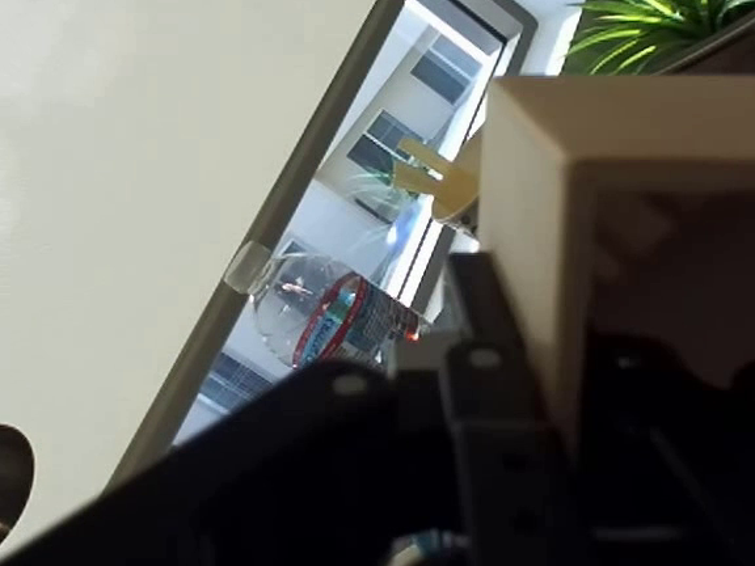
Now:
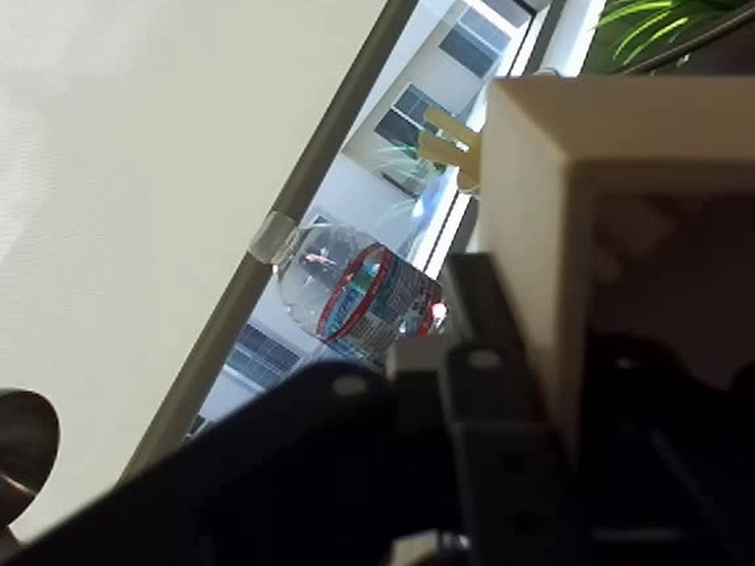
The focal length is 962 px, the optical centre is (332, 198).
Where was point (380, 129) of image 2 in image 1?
[353, 154]
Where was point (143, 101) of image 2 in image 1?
[116, 128]
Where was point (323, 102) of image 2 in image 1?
[296, 129]
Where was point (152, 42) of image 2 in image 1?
[126, 69]
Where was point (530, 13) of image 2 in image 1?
[501, 41]
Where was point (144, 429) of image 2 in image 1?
[120, 455]
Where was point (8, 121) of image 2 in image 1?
out of view
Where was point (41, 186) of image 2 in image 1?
[12, 214]
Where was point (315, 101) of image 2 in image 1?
[288, 128]
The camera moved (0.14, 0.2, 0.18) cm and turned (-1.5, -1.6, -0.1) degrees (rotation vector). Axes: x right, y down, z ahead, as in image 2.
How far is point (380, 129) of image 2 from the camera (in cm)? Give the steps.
In image 1: (353, 154)
Lens distortion: small
Without the rotation = (353, 154) rotated by (1.5, 1.6, 0.1) degrees = (380, 129)
Disparity in x = 380 - 380 = 0 px, too small to triangulate
Estimated depth ≈ 197.0 cm
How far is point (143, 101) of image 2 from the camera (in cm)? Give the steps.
In image 1: (116, 128)
Lens distortion: small
Without the rotation = (116, 128) rotated by (1.5, 1.6, 0.1) degrees = (144, 103)
Disparity in y = 103 - 101 = 2 px, too small to triangulate
Estimated depth ≈ 130.3 cm
